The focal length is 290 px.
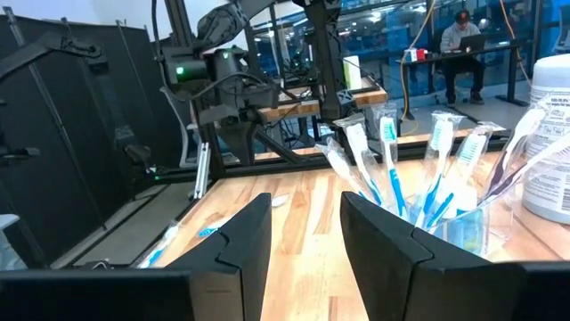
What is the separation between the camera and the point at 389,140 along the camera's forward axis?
1.134ft

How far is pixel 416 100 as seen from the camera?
4.351 m

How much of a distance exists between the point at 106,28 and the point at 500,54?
5128 millimetres

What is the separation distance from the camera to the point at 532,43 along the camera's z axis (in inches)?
165.33

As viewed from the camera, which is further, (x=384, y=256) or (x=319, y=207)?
(x=319, y=207)

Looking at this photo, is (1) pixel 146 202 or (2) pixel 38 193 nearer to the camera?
(2) pixel 38 193

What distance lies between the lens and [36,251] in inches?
80.28

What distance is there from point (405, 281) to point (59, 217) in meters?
2.822

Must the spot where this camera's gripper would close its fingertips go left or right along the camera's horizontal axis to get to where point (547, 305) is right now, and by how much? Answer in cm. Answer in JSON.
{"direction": "right", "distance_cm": 2.3}

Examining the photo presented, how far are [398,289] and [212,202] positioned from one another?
62.5cm

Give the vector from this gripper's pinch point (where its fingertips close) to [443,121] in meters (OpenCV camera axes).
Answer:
(0.149, -0.055, 0.178)

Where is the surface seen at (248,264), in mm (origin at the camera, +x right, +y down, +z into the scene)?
(-8, 24, 65)

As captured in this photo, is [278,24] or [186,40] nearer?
[186,40]

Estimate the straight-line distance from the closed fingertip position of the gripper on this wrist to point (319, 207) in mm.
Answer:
455

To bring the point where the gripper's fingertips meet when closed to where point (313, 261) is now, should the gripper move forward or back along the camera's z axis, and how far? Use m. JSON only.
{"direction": "forward", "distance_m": 0.301}

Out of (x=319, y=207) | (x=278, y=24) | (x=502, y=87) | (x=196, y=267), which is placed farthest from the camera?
(x=502, y=87)

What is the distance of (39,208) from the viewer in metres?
2.095

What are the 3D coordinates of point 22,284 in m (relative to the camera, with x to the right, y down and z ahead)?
(-0.031, 0.015, 0.035)

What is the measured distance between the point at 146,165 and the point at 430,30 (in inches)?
177.66

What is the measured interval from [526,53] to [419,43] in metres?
1.635

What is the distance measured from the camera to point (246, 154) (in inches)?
20.27

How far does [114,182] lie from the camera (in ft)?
9.182

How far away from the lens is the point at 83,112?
8.336ft

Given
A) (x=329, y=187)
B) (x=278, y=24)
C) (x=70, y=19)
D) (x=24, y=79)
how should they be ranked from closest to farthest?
(x=329, y=187) → (x=24, y=79) → (x=70, y=19) → (x=278, y=24)

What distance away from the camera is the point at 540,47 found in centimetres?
422.4

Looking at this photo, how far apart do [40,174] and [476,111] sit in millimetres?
4701

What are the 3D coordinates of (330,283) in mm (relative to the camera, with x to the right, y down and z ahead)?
(60, 159, 366)
